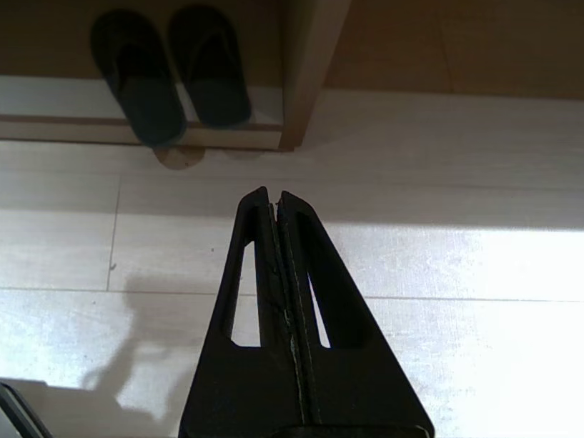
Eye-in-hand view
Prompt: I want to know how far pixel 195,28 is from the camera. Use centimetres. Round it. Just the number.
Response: 74

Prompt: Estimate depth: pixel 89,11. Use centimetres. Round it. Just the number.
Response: 75

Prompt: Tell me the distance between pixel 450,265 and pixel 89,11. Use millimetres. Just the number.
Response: 736

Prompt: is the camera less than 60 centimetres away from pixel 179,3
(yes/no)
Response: no

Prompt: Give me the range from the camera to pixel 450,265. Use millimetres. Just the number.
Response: 770

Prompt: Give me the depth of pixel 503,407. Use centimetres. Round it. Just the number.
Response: 70

